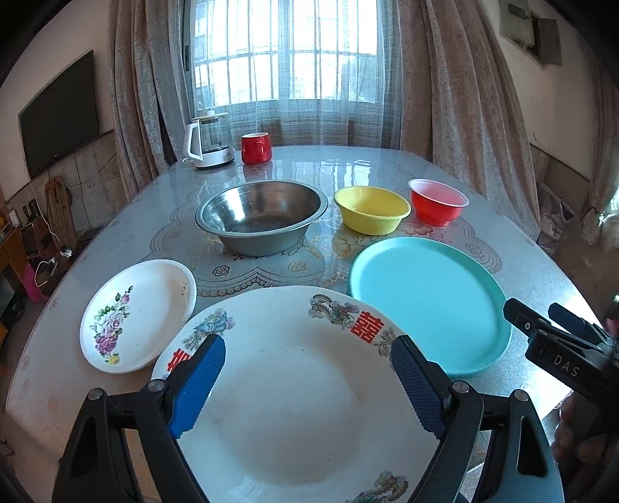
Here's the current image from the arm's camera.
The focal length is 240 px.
Give me the range from the camera to the red mug near (255,149).
Roughly 584 millimeters.
Give me the range from the camera to the teal plate near (425,302).
Roughly 235 millimeters.
Give me the range from the camera to the steel bowl near (261,216).
Roughly 362 millimeters.
Give me the range from the camera to the small white flower plate near (139,313).
Roughly 214 millimeters.
Give me the range from the camera to the spot at (456,301).
Roughly 233 millimeters.
Give me the range from the camera to the spot at (384,169).
Roughly 603 millimeters.
How far off is the spot at (390,150) from whoever took this picture?
Roughly 823 millimeters.
Next, the distance between the steel bowl near (261,216) and the teal plate near (425,302).
Roughly 266 millimeters.
